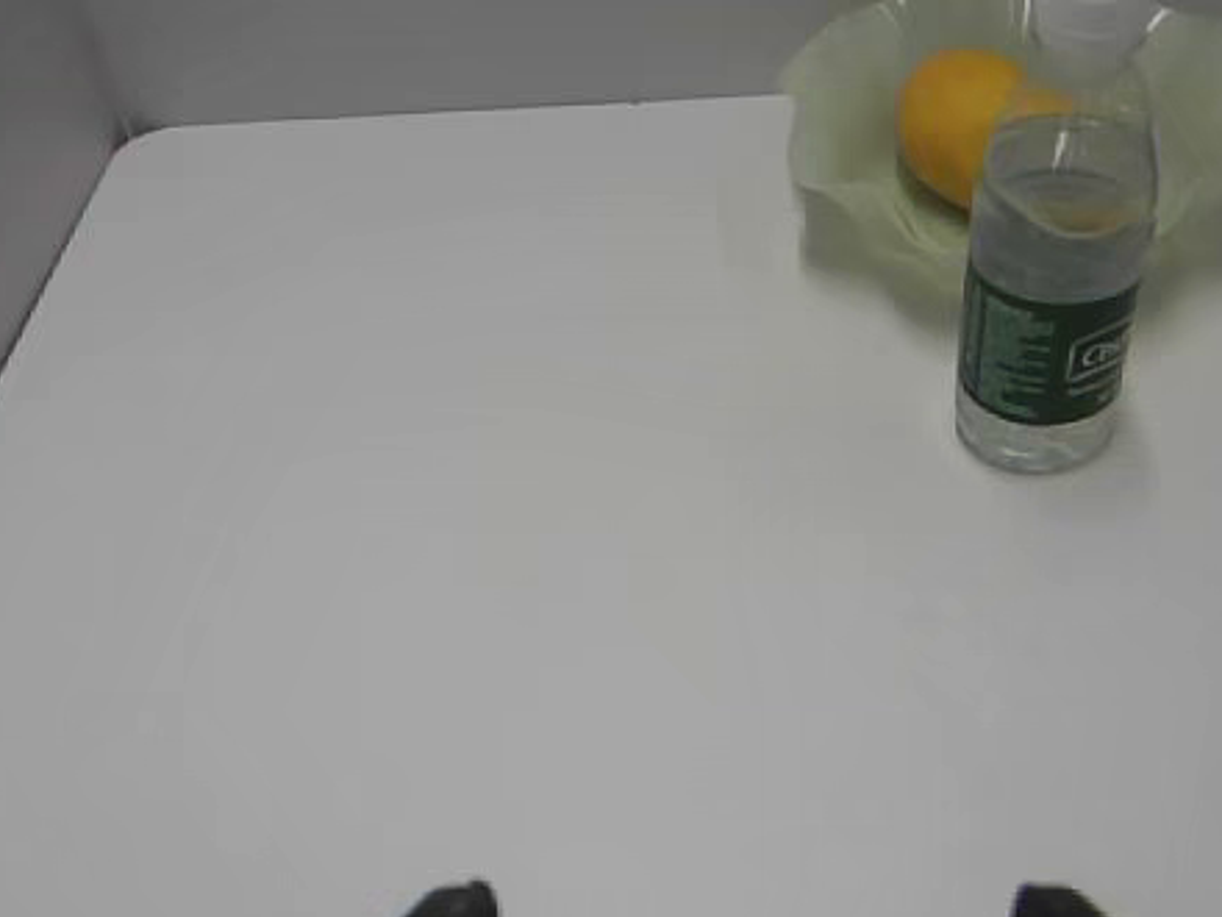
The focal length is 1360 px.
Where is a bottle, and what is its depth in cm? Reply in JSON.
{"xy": [1065, 195], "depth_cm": 42.6}
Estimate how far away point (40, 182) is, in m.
0.618
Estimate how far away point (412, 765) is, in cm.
42.9
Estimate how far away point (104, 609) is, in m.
0.482
